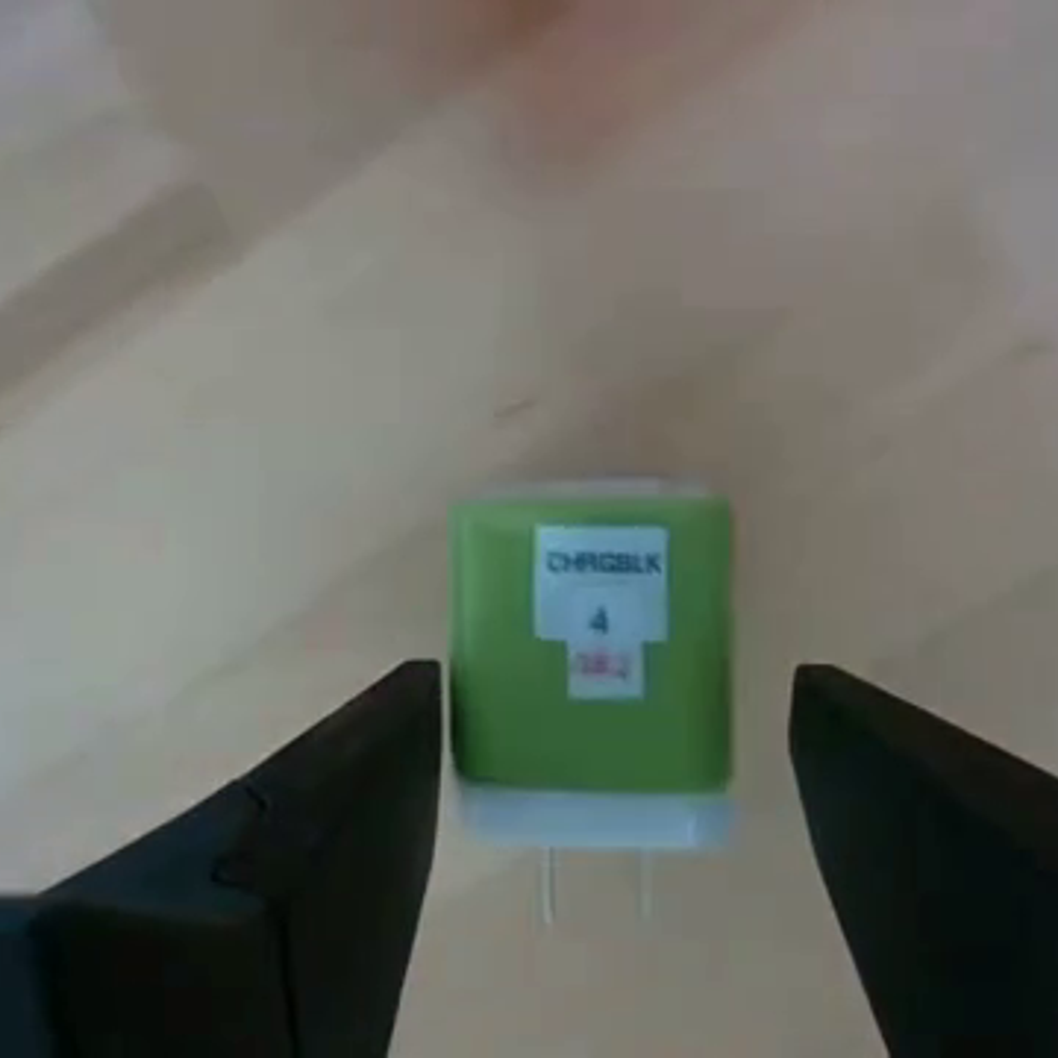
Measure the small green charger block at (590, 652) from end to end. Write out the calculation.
True size ~ 3.9 cm
Edges: (590, 483), (590, 844)
Size in the image = 844 - 483 = 361 px
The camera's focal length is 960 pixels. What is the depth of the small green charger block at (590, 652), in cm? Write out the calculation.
Distance = focal length * true size / size in the image = 960 * 3.9 / 361 = 10.4 cm
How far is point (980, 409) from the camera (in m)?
0.124
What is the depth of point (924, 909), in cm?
7.5
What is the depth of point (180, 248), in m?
0.131
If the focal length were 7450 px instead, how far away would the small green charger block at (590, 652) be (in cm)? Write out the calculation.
Distance = focal length * true size / size in the image = 7450 * 3.9 / 361 = 80.5 cm
